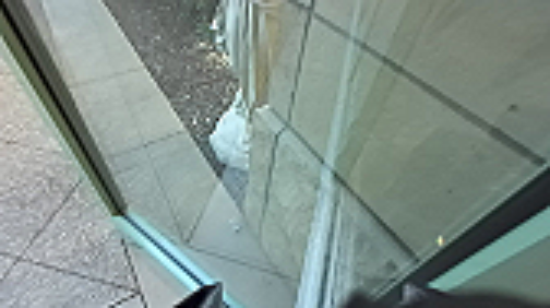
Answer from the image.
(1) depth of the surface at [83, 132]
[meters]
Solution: It's roughly 0.912 meters from the lens.
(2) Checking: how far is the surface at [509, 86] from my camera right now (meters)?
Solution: Approximately 0.216 meters.
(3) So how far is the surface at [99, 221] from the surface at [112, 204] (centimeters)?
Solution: I'd say 44.2 centimeters.
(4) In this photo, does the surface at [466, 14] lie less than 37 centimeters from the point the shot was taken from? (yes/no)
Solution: Yes
